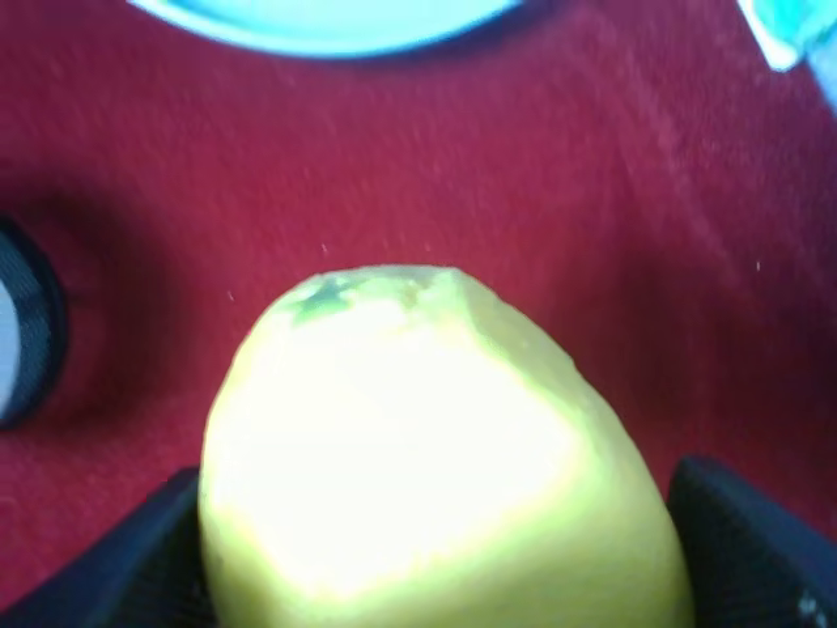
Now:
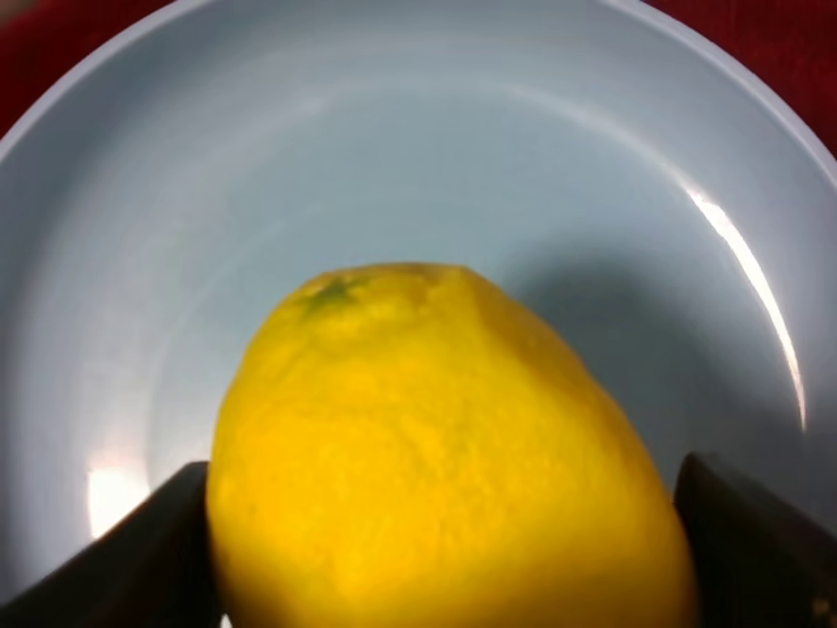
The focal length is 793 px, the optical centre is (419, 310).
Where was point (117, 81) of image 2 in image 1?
out of view
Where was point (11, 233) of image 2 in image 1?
out of view
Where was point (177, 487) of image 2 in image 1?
on the gripper
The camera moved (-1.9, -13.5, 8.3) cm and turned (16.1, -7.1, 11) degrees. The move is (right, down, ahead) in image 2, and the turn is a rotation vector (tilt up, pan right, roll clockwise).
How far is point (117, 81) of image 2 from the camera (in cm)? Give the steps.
Same point in image 1: out of view, so can't triangulate
Estimated depth ≈ 17.5 cm
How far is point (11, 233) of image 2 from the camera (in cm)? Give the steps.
Same point in image 1: out of view, so can't triangulate
Estimated depth ≈ 18.0 cm
